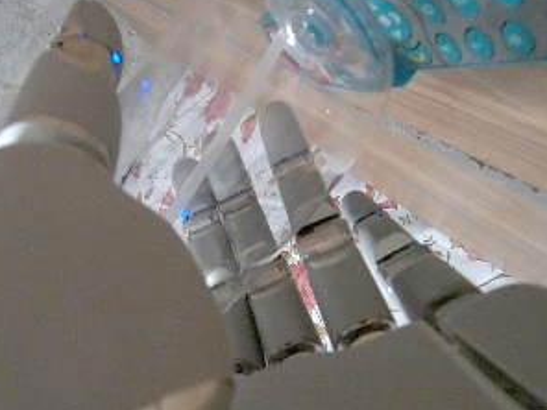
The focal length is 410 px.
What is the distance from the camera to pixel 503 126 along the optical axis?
0.211m

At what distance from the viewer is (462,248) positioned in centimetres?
51.7

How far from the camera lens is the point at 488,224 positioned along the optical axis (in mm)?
364

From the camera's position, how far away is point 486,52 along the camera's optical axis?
12.9 centimetres

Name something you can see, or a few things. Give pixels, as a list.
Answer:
- bottle [235, 8]

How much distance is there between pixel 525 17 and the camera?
0.109 meters

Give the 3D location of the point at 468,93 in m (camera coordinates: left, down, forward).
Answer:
(-0.085, -0.044, 0.206)

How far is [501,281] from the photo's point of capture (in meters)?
0.496

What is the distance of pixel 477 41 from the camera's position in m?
0.127

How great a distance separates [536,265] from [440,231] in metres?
0.148

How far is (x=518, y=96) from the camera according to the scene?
0.600 ft

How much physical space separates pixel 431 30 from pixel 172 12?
1.310 ft

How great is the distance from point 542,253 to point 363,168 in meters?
0.212

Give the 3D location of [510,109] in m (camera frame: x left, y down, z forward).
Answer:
(-0.097, -0.035, 0.193)
